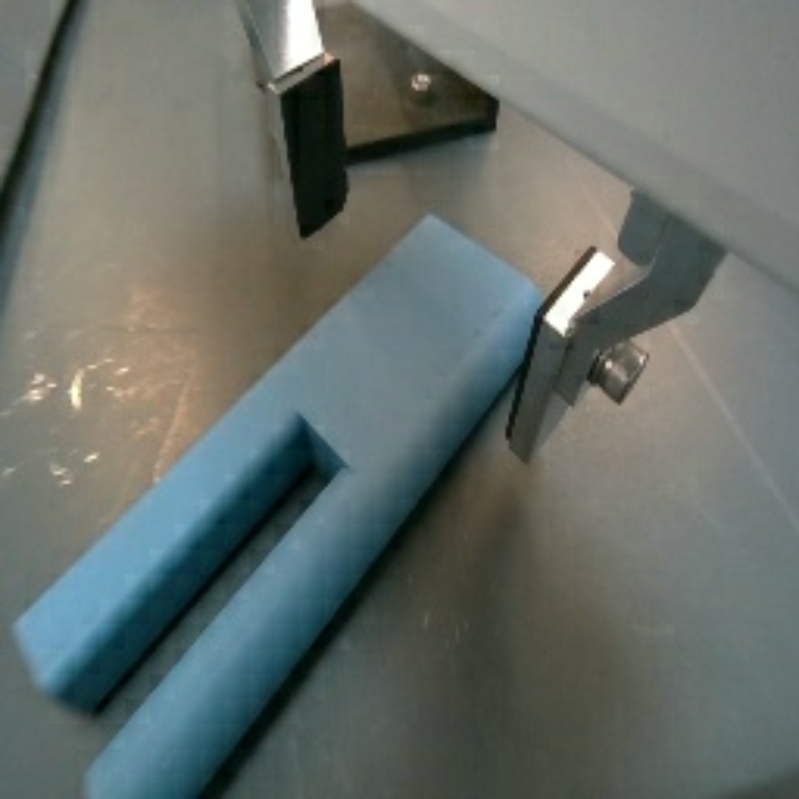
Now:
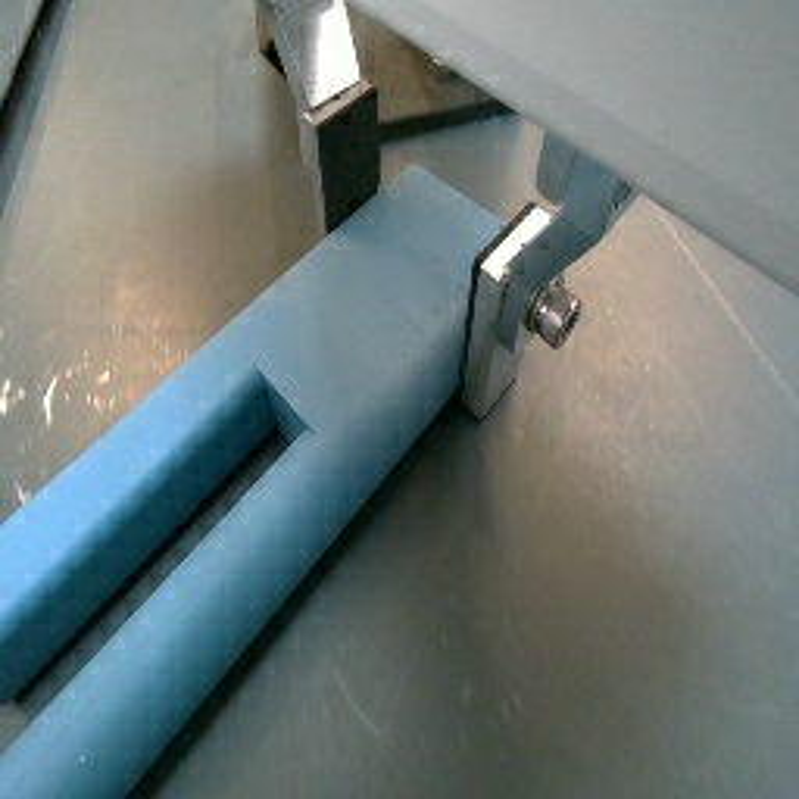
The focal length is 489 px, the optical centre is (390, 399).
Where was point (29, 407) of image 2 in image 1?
[60, 397]
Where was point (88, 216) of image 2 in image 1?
[104, 229]
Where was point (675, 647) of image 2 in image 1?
[601, 581]
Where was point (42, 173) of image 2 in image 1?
[60, 190]
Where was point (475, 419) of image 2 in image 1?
moved
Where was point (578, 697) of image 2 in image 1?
[521, 621]
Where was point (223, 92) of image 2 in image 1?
[222, 114]
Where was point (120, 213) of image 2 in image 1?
[132, 226]
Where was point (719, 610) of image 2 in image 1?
[638, 551]
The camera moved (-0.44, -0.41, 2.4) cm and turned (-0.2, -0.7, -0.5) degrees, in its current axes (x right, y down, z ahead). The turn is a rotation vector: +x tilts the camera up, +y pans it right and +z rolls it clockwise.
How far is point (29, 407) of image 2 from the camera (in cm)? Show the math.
Match in image 1: (60, 397)
Lens distortion: small
Without the rotation = (60, 397) rotated by (0.2, 0.7, 0.5) degrees = (69, 392)
Disparity in x = 69 − 29 = 40 px
Pixels from centre = 69 − 390 = -321 px
Depth = (focal length × move right − pixels from centre × move ahead) / disparity = (489 × (-0.44) − (-321) × 2.4) / 40 = (-215.16 − (-770.4)) / 40 = 555.24 / 40 = 13.9 cm
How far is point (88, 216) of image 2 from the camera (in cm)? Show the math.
Match in image 1: (104, 229)
Lens distortion: small, but non-square pixels can throw off triangulation
Estimated depth ≈ 18.8 cm
